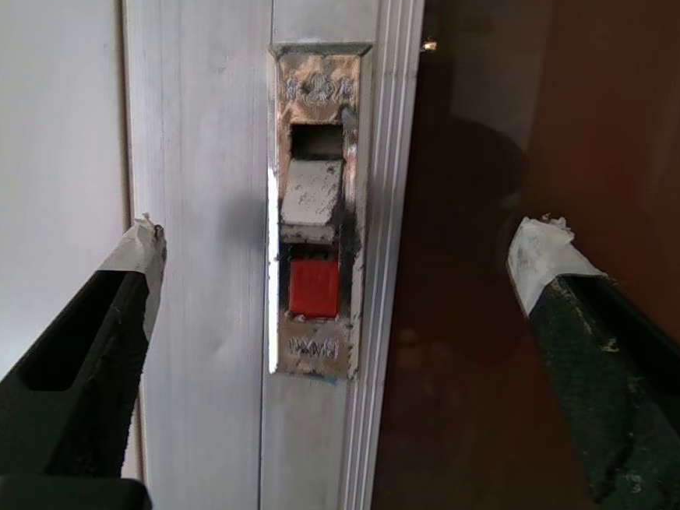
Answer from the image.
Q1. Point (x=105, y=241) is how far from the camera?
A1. 0.359 meters

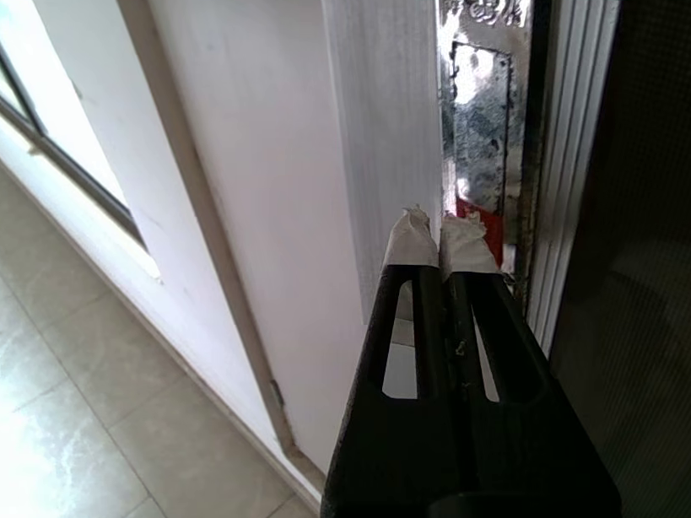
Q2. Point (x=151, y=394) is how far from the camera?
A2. 1.783 meters

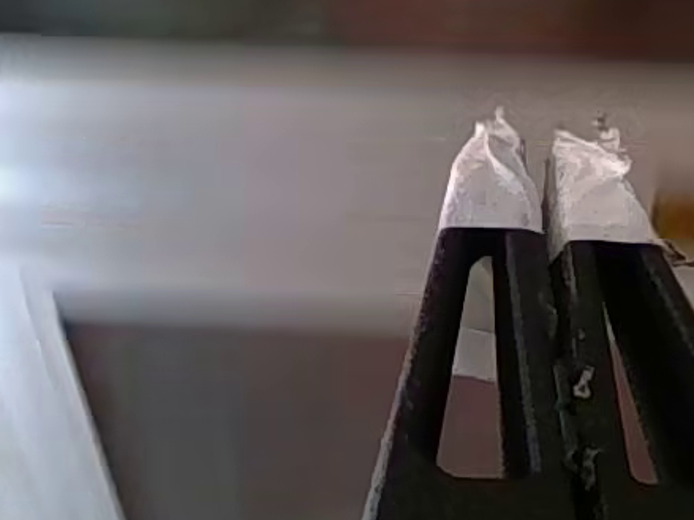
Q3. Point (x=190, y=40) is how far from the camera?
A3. 0.343 meters

